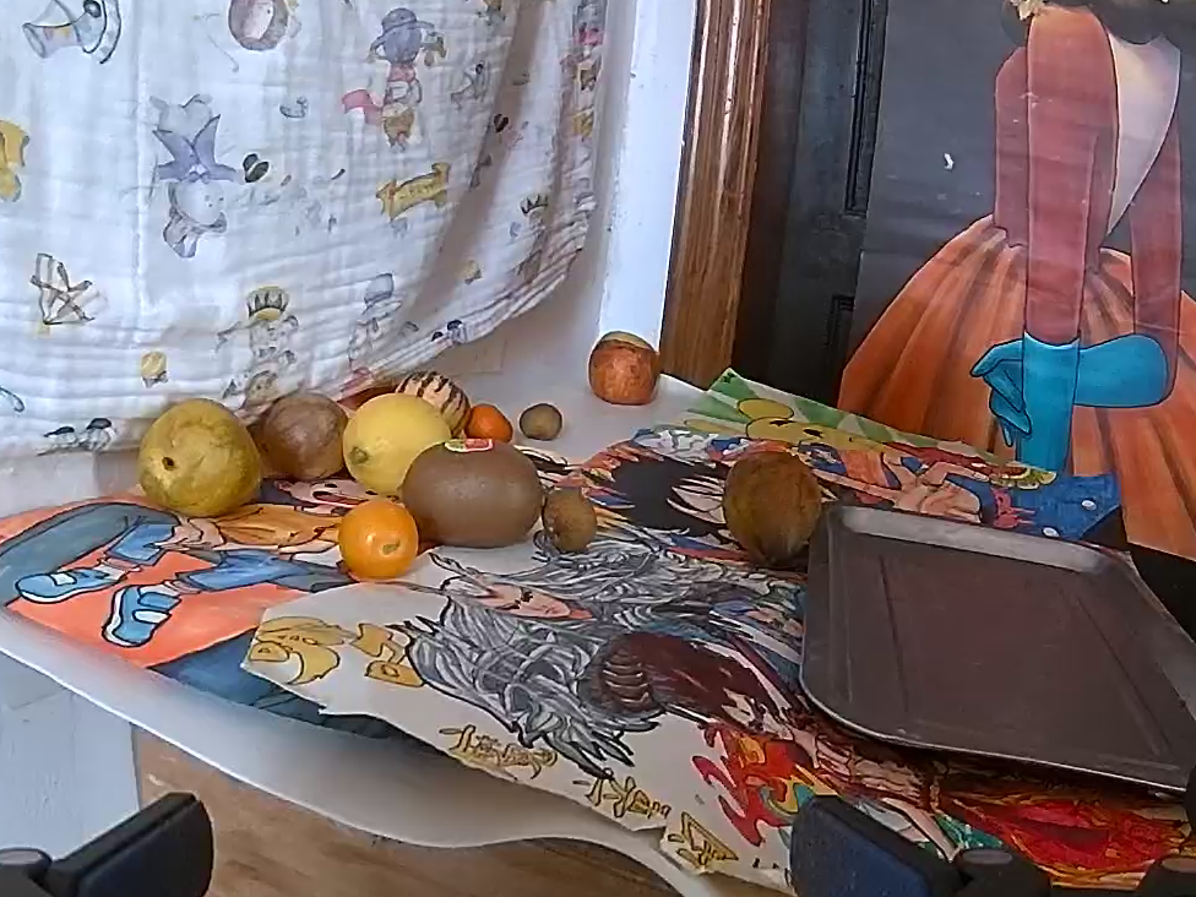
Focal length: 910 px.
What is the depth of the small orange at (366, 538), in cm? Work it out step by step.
True size ≈ 3.1 cm
Endpoints: (338, 538), (418, 538)
Size in pixels = 418 − 338 = 80 px
Depth = focal length × true size / size in pixels = 910 × 3.1 / 80 = 35.3 cm
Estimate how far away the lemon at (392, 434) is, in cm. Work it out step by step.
True size ≈ 5.4 cm
Endpoints: (353, 475), (425, 402)
Size in pixels = √((425 − 353)² + (475 − 402)²) = 103 px
Depth = focal length × true size / size in pixels = 910 × 5.4 / 103 = 47.7 cm
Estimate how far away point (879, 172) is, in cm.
92.3
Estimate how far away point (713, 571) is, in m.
0.418
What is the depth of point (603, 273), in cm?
88.4
